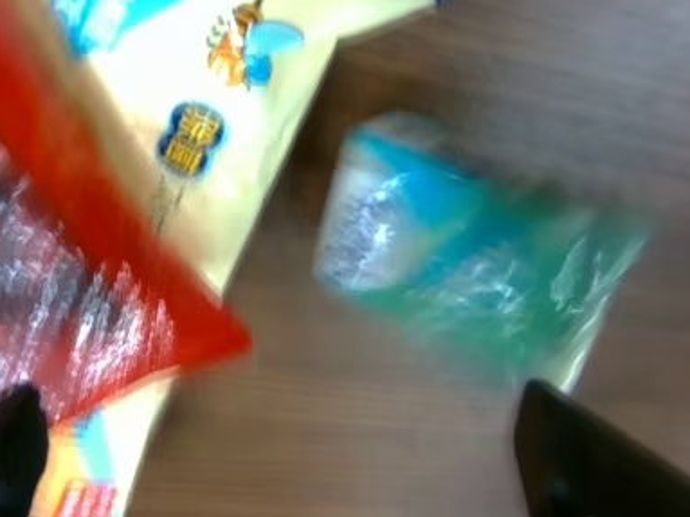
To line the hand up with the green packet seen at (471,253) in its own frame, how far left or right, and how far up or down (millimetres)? The sideways and vertical offset from the gripper's axis to the green packet seen at (471,253) is 63 mm to the right and 27 mm down.
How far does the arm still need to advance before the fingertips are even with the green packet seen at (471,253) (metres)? Roughly 0.098 m ahead of the tips.
